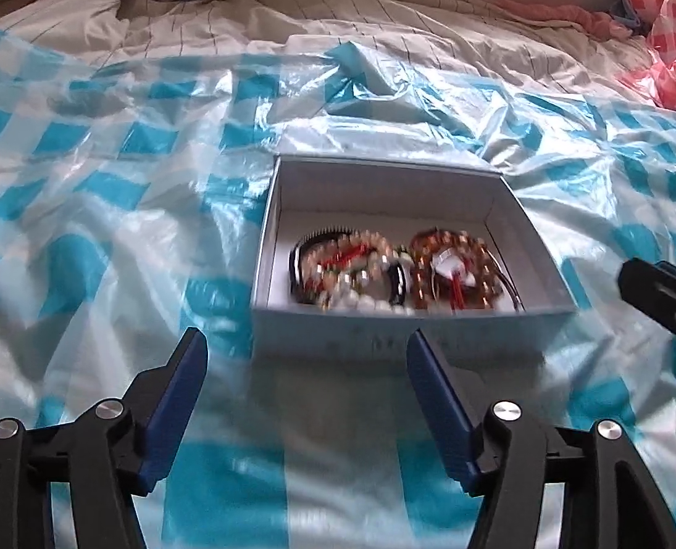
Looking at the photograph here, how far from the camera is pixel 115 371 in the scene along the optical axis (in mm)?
164

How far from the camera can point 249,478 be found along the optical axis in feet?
0.514

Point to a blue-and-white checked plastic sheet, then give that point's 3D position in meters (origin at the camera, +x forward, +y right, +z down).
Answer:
(29, 238), at (0.219, -0.233, -0.022)

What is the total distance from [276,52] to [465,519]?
0.583 metres

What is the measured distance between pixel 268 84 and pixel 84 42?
0.346m

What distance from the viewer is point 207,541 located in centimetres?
13.0

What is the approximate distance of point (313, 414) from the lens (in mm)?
182

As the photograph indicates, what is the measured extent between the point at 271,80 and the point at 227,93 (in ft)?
0.194

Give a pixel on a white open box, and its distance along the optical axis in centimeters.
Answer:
[388,168], 27.1 centimeters

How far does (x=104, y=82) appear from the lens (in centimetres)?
38.6

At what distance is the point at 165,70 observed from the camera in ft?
1.397

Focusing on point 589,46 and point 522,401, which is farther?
point 589,46

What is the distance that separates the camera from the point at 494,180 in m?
0.278

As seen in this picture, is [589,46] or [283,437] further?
[589,46]

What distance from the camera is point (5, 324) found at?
0.564ft

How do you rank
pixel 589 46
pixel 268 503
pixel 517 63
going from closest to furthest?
pixel 268 503 < pixel 517 63 < pixel 589 46

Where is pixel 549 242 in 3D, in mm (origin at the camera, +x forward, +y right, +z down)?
(279, 175, -23)

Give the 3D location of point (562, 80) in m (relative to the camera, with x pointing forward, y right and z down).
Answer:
(0.609, 0.475, -0.380)

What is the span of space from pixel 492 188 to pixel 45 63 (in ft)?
1.899
